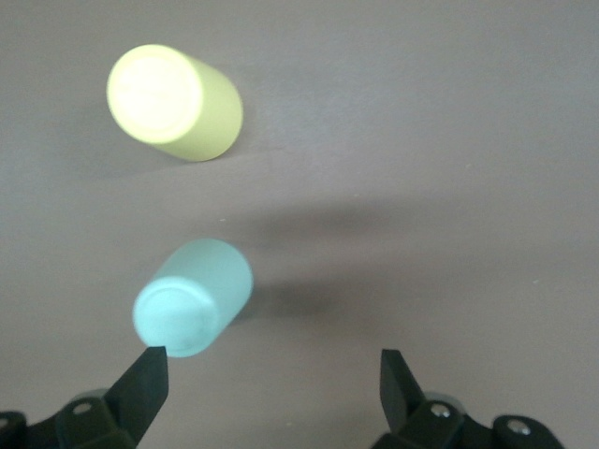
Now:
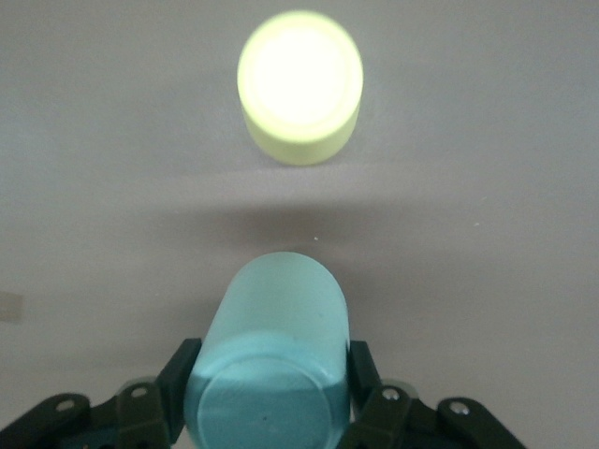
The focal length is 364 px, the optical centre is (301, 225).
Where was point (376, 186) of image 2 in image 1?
[266, 172]
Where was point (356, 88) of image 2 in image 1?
[197, 98]
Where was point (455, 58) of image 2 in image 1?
[316, 58]
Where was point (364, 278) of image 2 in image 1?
[267, 250]
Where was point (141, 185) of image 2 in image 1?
[74, 191]
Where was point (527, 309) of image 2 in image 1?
[409, 263]
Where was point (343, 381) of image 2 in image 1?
moved
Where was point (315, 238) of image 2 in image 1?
[221, 221]
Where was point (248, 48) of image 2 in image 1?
[112, 76]
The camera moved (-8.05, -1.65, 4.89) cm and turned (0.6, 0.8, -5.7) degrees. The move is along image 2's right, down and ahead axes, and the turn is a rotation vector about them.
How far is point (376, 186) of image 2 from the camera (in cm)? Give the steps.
Match in image 1: (266, 172)
Lens distortion: small
Without the rotation = (266, 172) rotated by (-0.6, -0.8, 5.7) degrees = (266, 172)
Disparity in x = 266 - 376 = -110 px
Pixels from centre = 266 - 301 = -35 px
Depth = (focal length · move right - pixels from centre · move ahead) / disparity = (364 · (-8.05) - (-35) · 4.89) / (-110) = (-2930.2 - (-171.15)) / (-110) = -2759.05 / (-110) = 25.1 cm
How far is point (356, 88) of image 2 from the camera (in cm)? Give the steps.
Match in image 1: (197, 98)
Lens distortion: small
Without the rotation = (197, 98) rotated by (-0.6, -0.8, 5.7) degrees = (205, 92)
Disparity in x = 205 - 356 = -151 px
Pixels from centre = 205 - 301 = -96 px
Depth = (focal length · move right - pixels from centre · move ahead) / disparity = (364 · (-8.05) - (-96) · 4.89) / (-151) = (-2930.2 - (-469.44)) / (-151) = -2460.76 / (-151) = 16.3 cm
